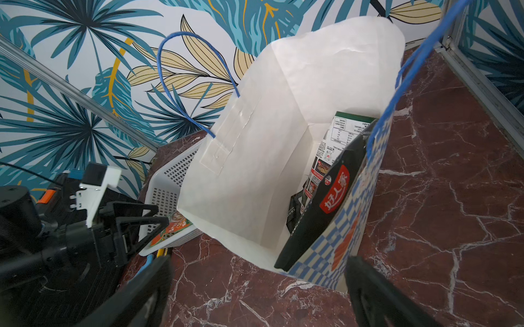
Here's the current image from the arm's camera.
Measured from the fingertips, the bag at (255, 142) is 0.262 metres away.
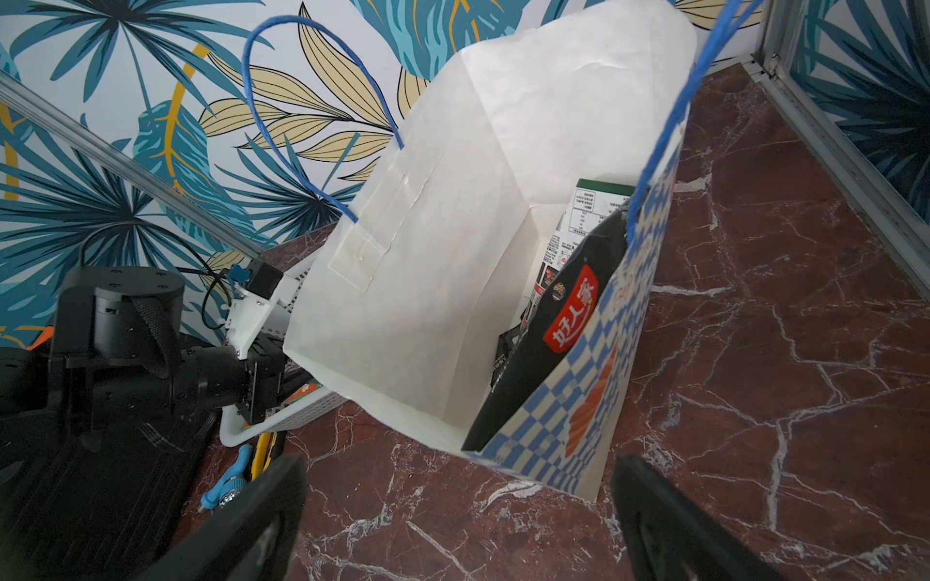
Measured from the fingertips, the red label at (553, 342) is 0.090 metres away.
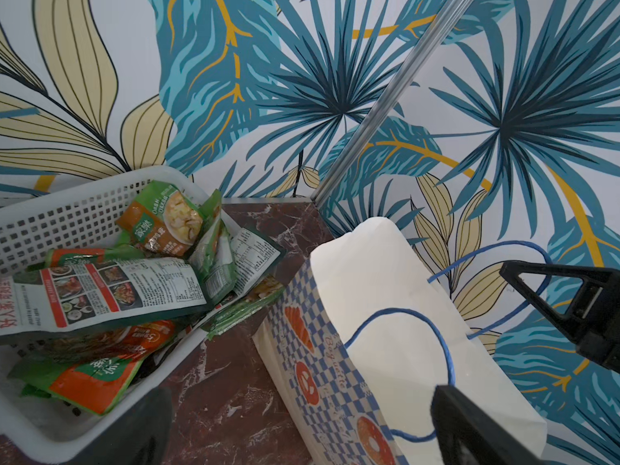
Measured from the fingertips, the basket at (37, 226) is 0.438 metres away.
